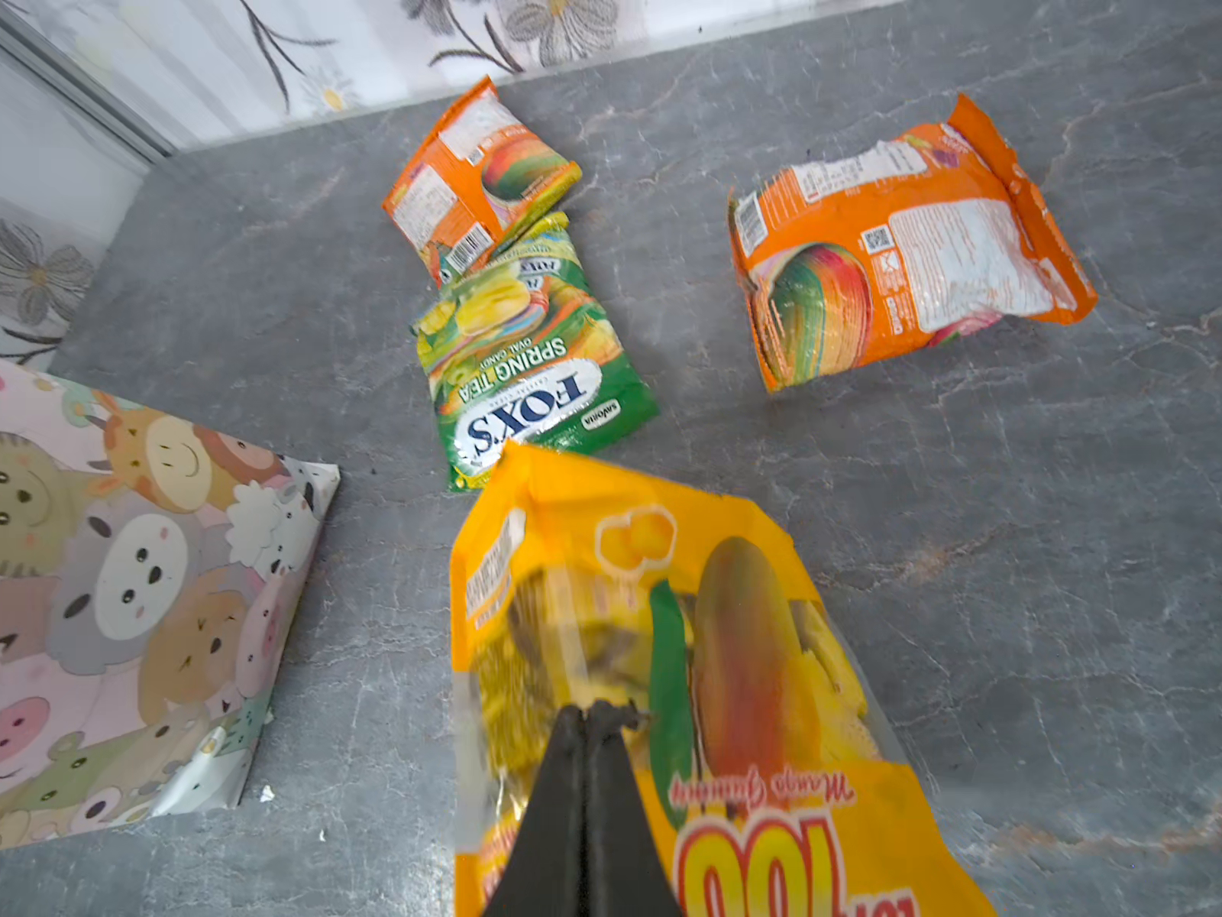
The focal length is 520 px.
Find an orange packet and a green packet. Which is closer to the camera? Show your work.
Orange packet: at (481, 182), depth ≈ 37.9 cm
Green packet: at (528, 365), depth ≈ 30.9 cm
Comparison: 30.9 < 37.9
Answer: green packet
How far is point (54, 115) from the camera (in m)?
0.606
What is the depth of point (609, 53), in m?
0.452
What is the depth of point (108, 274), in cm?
61.0
